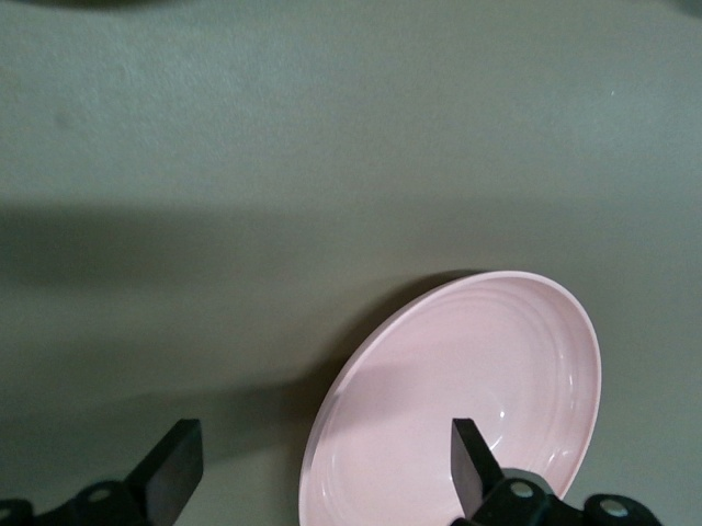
Give me the range from the camera to pixel <222, 66>. 0.156 m
Nearer to camera: the pink plate at <472, 374>, or pixel <81, 277>? pixel <81, 277>
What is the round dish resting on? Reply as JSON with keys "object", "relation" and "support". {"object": "dish", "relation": "on", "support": "plain grey-green surface"}
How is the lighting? The lighting is dim and uneven, with dark shadows on the left.
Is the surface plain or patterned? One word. Plain
Depth order question: does pixel <633, 476> come after pixel <216, 218> going away from the camera? (Y/N) Y
Say the depth of pixel <538, 423>. 0.272 m
